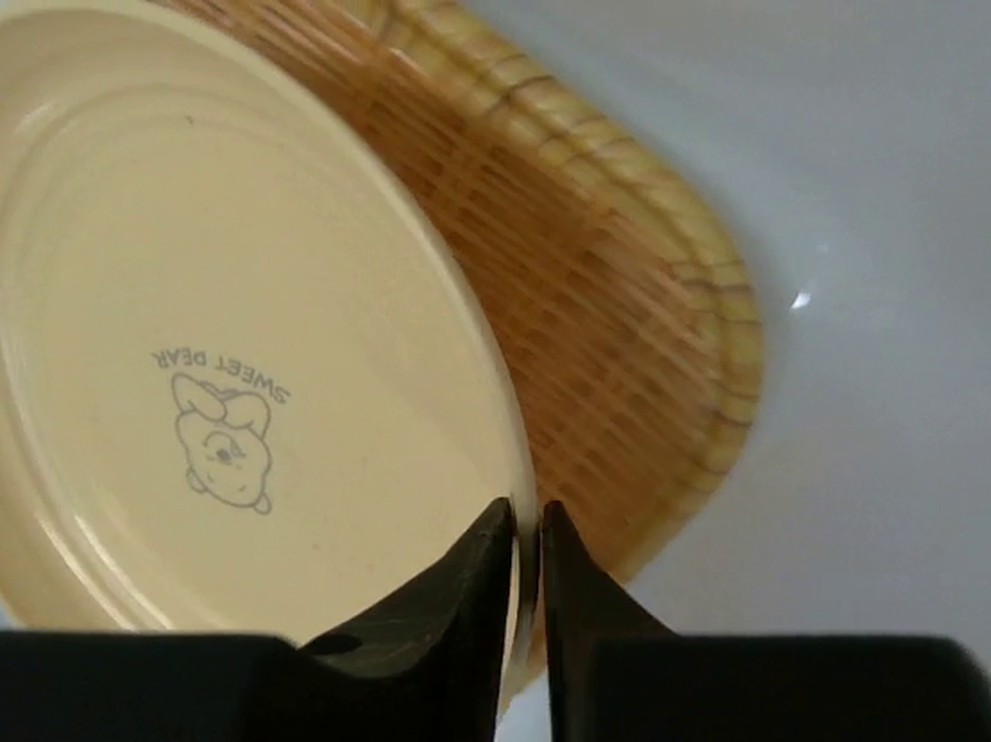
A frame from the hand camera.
Is the woven plate at pixel (610, 340) on the left or right of the gripper as seen in the photo? Reply in plain English.
My answer: right.
Question for the scene: gripper goes 25mm ahead in its facing direction — is the woven plate at pixel (610, 340) still beyond it? (yes/no)
yes
